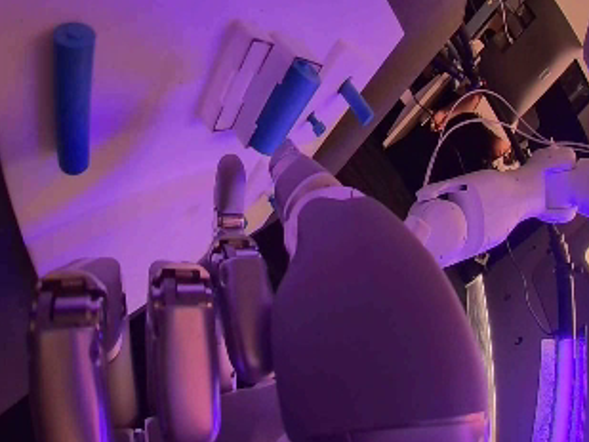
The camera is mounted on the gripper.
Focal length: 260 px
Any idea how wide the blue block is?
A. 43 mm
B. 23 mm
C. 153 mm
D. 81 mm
B

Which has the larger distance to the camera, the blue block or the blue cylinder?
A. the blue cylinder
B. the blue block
B

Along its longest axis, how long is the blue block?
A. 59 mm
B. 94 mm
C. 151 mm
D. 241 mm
A

